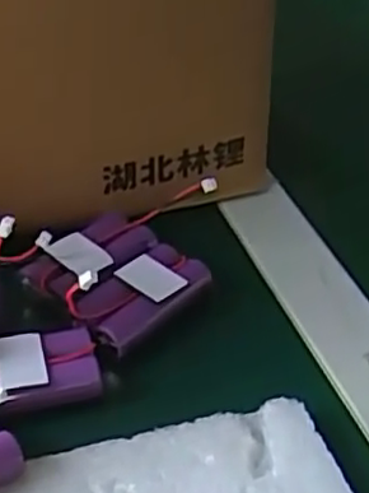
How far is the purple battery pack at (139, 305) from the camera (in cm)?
38.7
